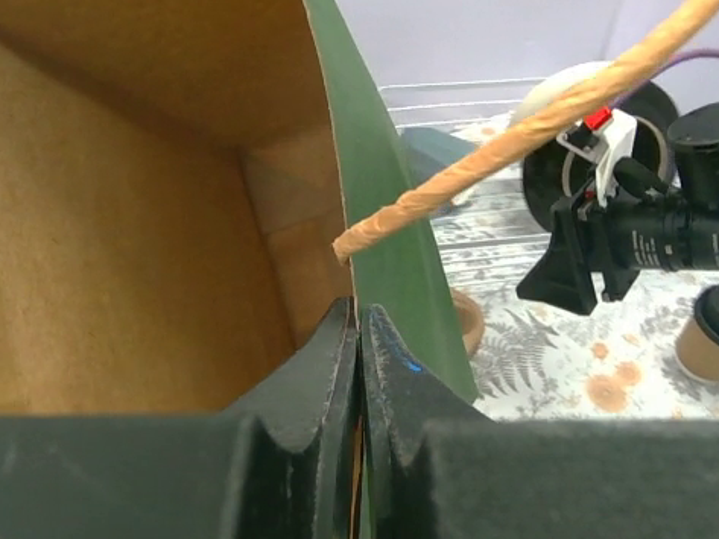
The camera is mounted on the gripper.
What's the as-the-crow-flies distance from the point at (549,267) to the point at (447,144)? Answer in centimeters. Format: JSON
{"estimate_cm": 32.3}

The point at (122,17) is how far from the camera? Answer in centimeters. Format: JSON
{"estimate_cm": 23.9}

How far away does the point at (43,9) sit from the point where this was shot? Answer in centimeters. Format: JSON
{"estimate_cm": 22.0}

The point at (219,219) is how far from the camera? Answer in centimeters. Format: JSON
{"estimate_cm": 35.1}

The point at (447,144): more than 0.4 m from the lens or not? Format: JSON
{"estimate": true}

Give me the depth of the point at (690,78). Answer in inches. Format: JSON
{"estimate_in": 35.0}

